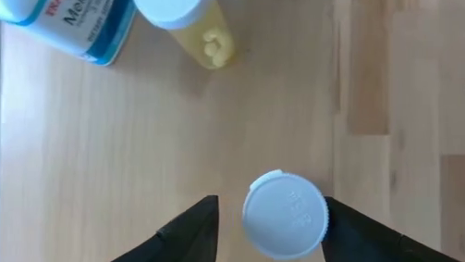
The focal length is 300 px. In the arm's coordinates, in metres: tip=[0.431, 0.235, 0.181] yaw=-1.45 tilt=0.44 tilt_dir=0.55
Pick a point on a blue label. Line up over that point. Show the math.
Blue label: pixel (59, 17)
Where the gripper would land: (274, 211)
Offset right in the image: about -0.095 m
Offset up in the image: about 0.082 m
Image right, in the arm's axes = (cos(yaw), sin(yaw)) = (cos(-1.45), sin(-1.45)) = (0.121, -0.993)
Image up, in the arm's axes = (-sin(yaw), cos(yaw)) = (0.993, 0.121)
Move = offset right * image right + offset up * image up = -0.095 * (0.121, -0.993) + 0.082 * (0.993, 0.121) = (0.070, 0.104) m
New position = tip + move = (0.431, 0.235) + (0.070, 0.104) = (0.501, 0.339) m
Length of the move = sqrt(0.070^2 + 0.104^2) = 0.125 m
Lined up to begin with (within 0.02 m)? 0.125 >= 0.02, so no
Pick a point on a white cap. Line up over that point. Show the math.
White cap: pixel (286, 215)
Where the gripper would land: (274, 211)
Offset right in the image: about 0.005 m
Offset up in the image: about 0.001 m
Image right, in the arm's axes = (cos(yaw), sin(yaw)) = (cos(-1.45), sin(-1.45)) = (0.121, -0.993)
Image up, in the arm's axes = (-sin(yaw), cos(yaw)) = (0.993, 0.121)
Move = offset right * image right + offset up * image up = 0.005 * (0.121, -0.993) + 0.001 * (0.993, 0.121) = (0.002, -0.005) m
New position = tip + move = (0.431, 0.235) + (0.002, -0.005) = (0.433, 0.230) m
Length of the move = sqrt(0.002^2 + (-0.005)^2) = 0.005 m
Lined up to begin with (within 0.02 m)? 0.005 < 0.02, so yes
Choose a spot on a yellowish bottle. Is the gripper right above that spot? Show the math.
Yellowish bottle: pixel (191, 27)
Where the gripper would land: (274, 211)
Offset right in the image: about -0.049 m
Offset up in the image: about 0.093 m
Image right, in the arm's axes = (cos(yaw), sin(yaw)) = (cos(-1.45), sin(-1.45)) = (0.121, -0.993)
Image up, in the arm's axes = (-sin(yaw), cos(yaw)) = (0.993, 0.121)
Move = offset right * image right + offset up * image up = -0.049 * (0.121, -0.993) + 0.093 * (0.993, 0.121) = (0.086, 0.060) m
New position = tip + move = (0.431, 0.235) + (0.086, 0.060) = (0.517, 0.295) m
Length of the move = sqrt(0.086^2 + 0.060^2) = 0.105 m
Lined up (within 0.02 m)? 0.105 >= 0.02, so no
